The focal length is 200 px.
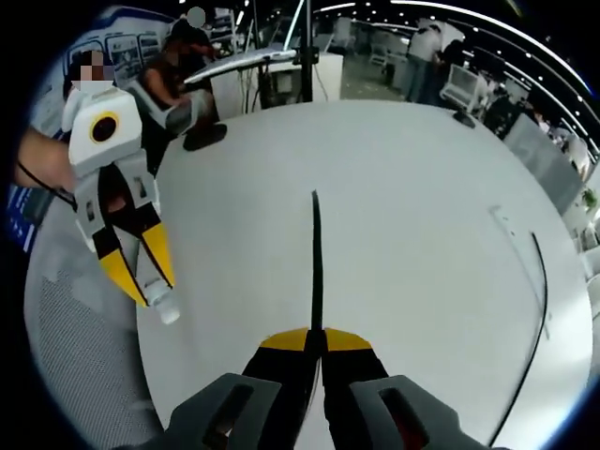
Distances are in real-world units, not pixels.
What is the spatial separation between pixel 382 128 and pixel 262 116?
274 millimetres

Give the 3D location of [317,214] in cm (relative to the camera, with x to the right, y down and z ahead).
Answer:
(1.0, -2.2, 23.5)

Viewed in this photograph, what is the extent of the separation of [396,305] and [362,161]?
22.4cm

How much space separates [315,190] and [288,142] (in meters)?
0.14

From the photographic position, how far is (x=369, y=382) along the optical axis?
0.05m

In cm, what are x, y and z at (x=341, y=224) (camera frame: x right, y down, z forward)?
(3.8, -1.0, 23.2)

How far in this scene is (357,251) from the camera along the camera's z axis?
21.2 cm

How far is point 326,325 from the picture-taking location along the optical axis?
0.555ft

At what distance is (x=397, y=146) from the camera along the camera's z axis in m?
0.33

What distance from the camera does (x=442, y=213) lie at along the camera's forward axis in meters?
0.24

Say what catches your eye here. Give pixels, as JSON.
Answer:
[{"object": "cable", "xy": [316, 252]}]

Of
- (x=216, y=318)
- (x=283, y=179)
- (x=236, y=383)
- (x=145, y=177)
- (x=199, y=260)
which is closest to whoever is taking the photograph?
(x=236, y=383)

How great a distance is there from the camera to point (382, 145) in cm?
33.0

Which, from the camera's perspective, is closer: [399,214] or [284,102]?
[399,214]

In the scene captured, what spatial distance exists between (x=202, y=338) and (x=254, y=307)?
0.07 metres

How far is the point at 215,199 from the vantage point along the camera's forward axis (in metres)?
0.26

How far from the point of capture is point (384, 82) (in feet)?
9.55

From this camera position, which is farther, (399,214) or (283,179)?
(283,179)
